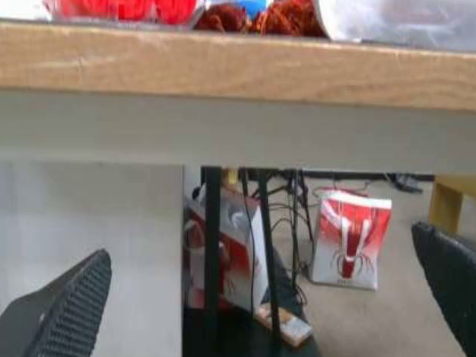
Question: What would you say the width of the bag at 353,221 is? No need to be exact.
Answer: It's about 0.3 m across.

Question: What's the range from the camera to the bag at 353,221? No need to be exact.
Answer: The depth is 1.6 m.

